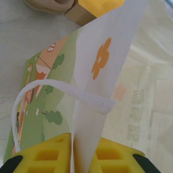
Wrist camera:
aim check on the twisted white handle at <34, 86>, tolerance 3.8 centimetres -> No
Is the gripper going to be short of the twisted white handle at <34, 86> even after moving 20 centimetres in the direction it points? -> No
